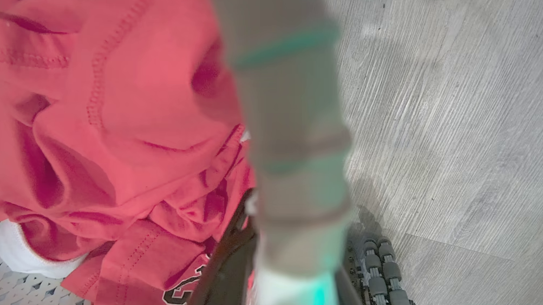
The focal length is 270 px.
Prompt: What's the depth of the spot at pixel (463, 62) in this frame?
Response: Depth: 34.8 centimetres.

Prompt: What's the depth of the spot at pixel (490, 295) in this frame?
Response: Depth: 43.0 centimetres.

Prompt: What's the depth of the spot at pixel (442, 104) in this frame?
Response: Depth: 36.7 centimetres.

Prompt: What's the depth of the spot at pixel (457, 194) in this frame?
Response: Depth: 39.1 centimetres.

